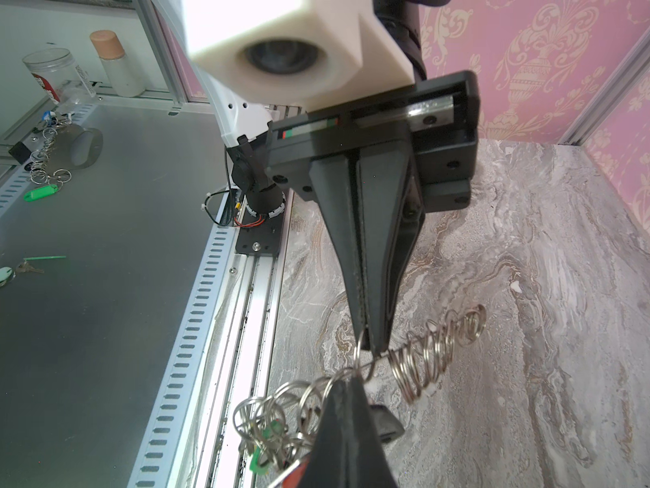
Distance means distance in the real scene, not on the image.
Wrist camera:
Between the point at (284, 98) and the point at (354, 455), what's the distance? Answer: 9.5 centimeters.
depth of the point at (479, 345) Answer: 38.7 centimeters.
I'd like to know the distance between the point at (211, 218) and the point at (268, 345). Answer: 23.6 centimeters.
